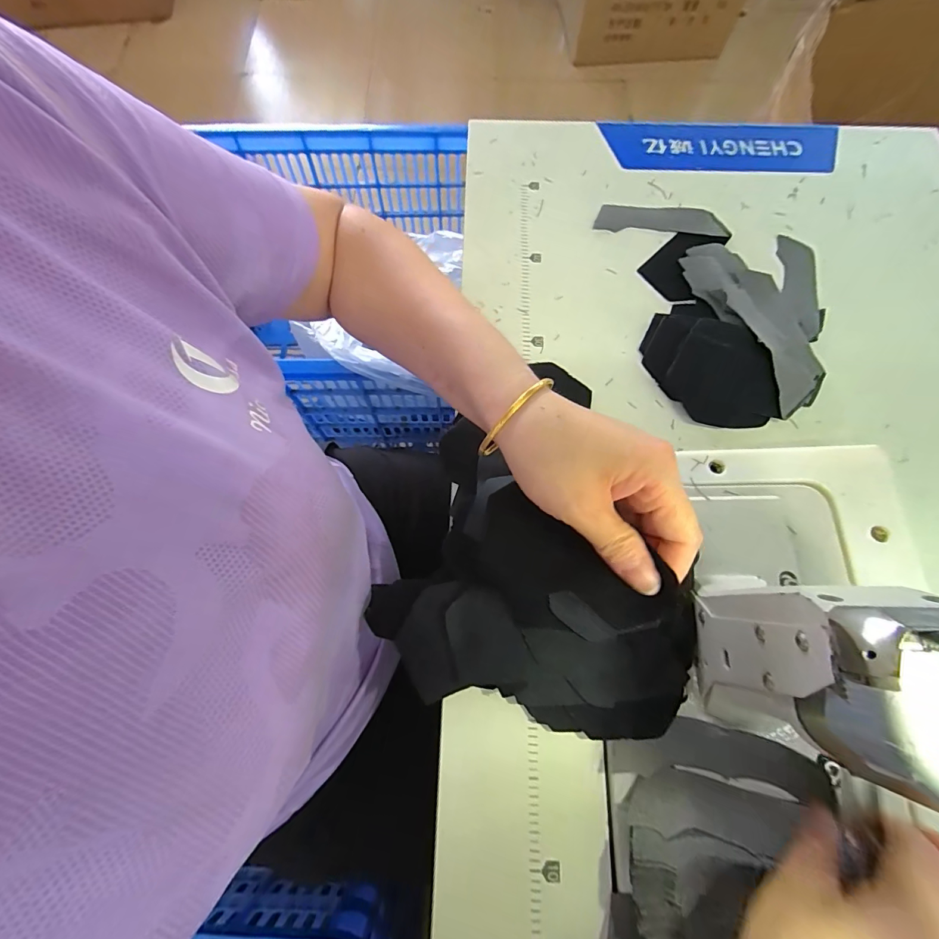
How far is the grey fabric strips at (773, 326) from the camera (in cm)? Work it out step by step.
Endpoints: (695, 247), (807, 406)
Real size ≈ 18.2 cm
Size in pixels = √((807 - 695)² + (406 - 247)²) = 194 px
Focal length ≈ 430 px
Depth = focal length · real size / size in pixels = 430 · 18.2 / 194 = 40.3 cm
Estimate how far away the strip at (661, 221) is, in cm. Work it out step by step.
Endpoints: (593, 223), (731, 232)
Real size ≈ 14.3 cm
Size in pixels = √((731 - 593)² + (232 - 223)²) = 138 px
Depth = focal length · real size / size in pixels = 430 · 14.3 / 138 = 44.6 cm
